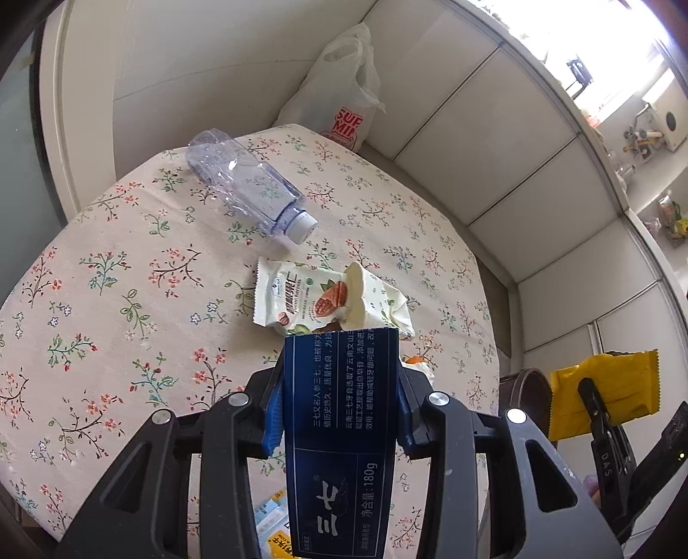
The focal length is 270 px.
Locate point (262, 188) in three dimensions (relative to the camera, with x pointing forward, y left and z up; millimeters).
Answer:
(242, 76, 95)

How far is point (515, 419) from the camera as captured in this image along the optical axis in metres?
0.061

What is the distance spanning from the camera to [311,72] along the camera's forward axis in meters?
0.595

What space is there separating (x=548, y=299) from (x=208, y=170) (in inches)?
46.02

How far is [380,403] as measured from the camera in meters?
0.083

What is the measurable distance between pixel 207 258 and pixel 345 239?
0.558 feet

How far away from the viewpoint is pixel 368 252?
0.340 metres

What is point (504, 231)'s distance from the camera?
926 mm

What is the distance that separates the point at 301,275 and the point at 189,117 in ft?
1.409

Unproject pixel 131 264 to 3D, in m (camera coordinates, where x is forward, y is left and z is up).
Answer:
(0.185, 0.186, 0.018)

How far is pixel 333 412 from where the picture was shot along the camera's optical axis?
8.5cm

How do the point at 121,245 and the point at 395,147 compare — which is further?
the point at 395,147

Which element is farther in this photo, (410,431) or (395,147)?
(395,147)

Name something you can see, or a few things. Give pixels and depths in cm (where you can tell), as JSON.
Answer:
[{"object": "nut-snack wrapper", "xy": [301, 301], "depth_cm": 24.9}, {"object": "dark blue carton", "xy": [340, 434], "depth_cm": 8.2}, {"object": "floral tablecloth", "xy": [108, 280]}, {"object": "clear plastic bottle", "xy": [250, 189]}]

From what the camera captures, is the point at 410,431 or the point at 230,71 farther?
the point at 230,71

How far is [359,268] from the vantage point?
0.863 feet

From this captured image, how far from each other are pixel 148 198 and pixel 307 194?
199 millimetres

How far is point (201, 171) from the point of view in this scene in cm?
24.9
